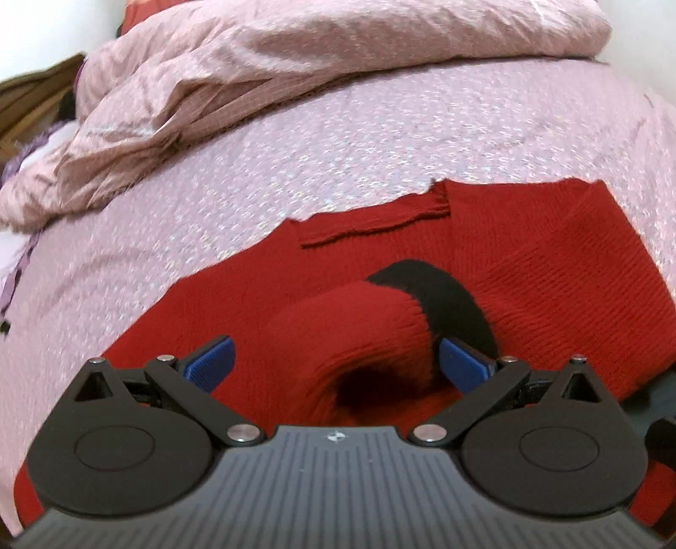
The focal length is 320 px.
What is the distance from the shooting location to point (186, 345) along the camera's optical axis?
0.22 meters

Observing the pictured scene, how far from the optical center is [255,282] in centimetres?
24.2

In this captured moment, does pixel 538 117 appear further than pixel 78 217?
No

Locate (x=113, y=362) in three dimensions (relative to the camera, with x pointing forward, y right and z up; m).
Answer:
(0.218, -0.199, -0.087)

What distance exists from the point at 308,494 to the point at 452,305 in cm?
11.6

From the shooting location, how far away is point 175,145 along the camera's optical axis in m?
0.50

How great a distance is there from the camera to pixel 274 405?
6.89 inches

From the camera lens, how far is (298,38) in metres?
0.42

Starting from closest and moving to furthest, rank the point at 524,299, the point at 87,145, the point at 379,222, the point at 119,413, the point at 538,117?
1. the point at 119,413
2. the point at 524,299
3. the point at 379,222
4. the point at 538,117
5. the point at 87,145

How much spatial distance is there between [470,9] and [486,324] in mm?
598

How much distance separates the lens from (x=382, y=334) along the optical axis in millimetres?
134

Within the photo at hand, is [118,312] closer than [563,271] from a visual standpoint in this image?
No

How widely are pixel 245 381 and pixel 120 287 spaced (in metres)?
0.23

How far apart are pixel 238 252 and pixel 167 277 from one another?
91 millimetres

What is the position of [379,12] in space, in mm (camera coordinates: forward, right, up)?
(401, 70, 424)

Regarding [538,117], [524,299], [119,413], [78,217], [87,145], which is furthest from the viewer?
[78,217]

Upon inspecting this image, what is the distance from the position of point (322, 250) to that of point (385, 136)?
193 mm

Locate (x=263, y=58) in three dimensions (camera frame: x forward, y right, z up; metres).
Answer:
(0.431, -0.123, 0.343)

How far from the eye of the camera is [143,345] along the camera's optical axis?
0.22 meters

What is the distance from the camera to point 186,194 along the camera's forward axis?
1.290ft

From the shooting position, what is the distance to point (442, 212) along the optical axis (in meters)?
0.24

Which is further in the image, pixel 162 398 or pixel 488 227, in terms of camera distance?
pixel 488 227

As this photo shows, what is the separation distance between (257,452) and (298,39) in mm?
552
